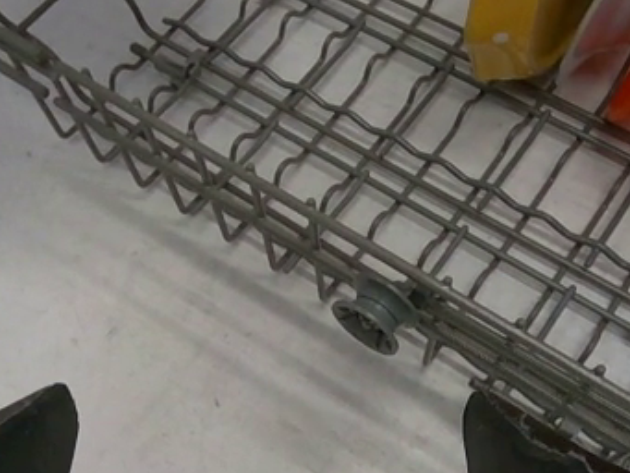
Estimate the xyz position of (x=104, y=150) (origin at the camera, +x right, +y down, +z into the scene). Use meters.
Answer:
(-0.119, -0.048, 0.413)

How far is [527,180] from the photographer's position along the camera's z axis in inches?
15.00

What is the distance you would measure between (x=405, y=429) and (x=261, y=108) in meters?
0.20

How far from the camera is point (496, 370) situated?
28.0 cm

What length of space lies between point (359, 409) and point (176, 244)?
130mm

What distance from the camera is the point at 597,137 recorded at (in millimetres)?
386

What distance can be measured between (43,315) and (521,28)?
0.26 m

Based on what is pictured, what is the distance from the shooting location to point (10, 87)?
0.44 m

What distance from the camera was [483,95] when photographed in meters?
0.41

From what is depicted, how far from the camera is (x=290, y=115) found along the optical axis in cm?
40.9

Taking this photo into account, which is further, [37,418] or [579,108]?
[579,108]

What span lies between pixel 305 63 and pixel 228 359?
0.18m

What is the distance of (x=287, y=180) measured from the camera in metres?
0.39

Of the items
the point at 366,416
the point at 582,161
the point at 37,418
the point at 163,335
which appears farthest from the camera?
the point at 582,161

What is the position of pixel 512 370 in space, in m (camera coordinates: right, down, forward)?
(0.075, 0.051, 0.272)

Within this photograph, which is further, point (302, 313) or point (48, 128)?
point (48, 128)

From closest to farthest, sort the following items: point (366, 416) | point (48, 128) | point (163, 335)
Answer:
point (366, 416) → point (163, 335) → point (48, 128)

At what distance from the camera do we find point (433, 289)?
0.26 metres

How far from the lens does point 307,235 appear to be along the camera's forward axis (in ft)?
1.20

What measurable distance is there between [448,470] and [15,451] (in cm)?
23.8

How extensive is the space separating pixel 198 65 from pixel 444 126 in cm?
14.1

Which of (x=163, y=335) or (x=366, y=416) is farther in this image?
(x=163, y=335)

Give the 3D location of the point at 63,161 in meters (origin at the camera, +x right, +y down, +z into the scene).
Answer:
(-0.141, -0.041, 0.411)
